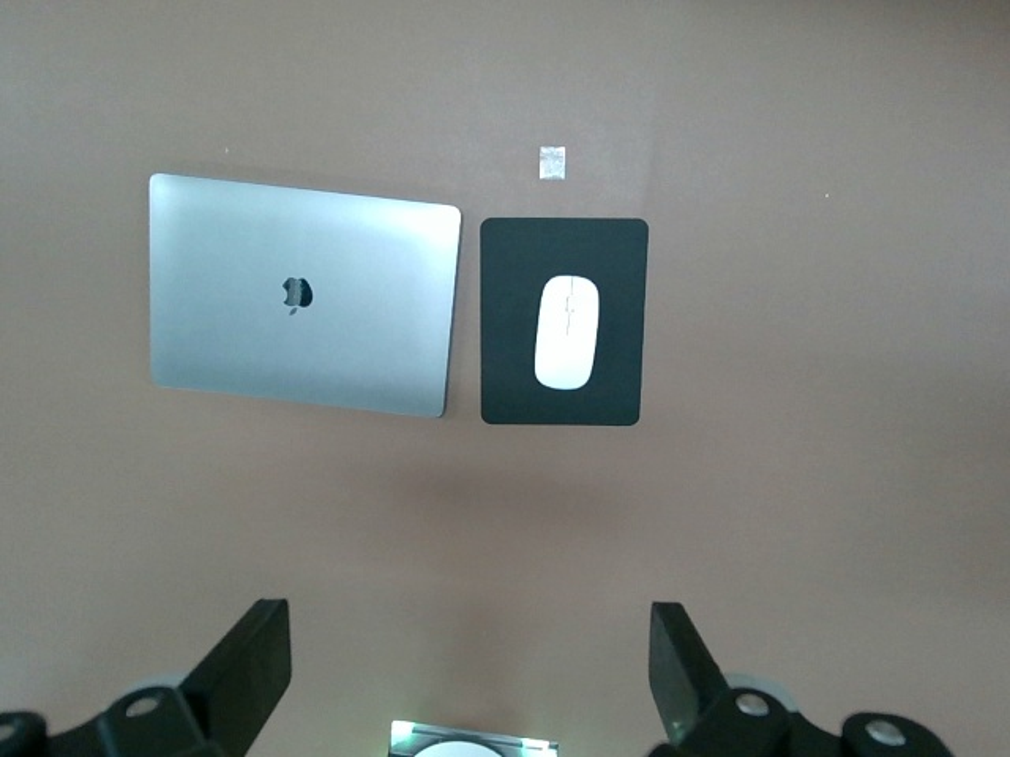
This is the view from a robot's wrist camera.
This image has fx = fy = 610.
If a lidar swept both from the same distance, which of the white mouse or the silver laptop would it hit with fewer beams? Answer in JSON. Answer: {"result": "the white mouse"}
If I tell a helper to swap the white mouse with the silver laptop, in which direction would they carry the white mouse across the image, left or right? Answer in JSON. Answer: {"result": "left"}
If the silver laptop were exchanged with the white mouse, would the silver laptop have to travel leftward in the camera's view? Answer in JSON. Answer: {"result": "no"}
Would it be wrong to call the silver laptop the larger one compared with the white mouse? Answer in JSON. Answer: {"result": "no"}
